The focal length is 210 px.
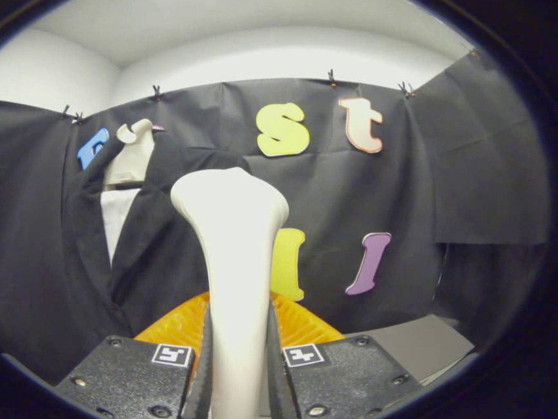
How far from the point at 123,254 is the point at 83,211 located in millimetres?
133

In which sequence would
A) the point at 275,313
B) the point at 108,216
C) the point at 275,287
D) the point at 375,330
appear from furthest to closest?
1. the point at 275,287
2. the point at 375,330
3. the point at 108,216
4. the point at 275,313

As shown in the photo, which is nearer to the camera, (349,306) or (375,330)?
(375,330)

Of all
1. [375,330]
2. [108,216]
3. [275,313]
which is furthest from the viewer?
[375,330]

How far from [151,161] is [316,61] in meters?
1.046

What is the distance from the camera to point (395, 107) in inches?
29.75

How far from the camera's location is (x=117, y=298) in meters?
0.226

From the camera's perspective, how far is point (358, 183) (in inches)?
29.29

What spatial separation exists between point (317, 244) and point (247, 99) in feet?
2.404

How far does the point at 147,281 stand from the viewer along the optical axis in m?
0.236

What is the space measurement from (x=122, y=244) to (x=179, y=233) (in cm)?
9.3

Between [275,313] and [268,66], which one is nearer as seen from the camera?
[275,313]

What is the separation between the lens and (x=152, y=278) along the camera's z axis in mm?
237

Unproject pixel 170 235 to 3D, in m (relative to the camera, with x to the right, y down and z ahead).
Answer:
(-0.144, 0.041, 0.252)

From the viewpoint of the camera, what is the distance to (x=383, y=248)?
760 millimetres

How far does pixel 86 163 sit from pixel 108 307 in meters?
0.974

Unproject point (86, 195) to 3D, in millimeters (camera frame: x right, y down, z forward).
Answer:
(-329, -28, 247)

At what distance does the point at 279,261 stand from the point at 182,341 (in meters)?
0.664

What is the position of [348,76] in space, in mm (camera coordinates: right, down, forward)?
(383, -737, 783)

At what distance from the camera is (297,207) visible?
734 mm

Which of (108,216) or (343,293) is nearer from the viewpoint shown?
(108,216)

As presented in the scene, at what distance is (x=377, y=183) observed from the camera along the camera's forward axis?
0.755m

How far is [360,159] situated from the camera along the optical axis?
749 mm
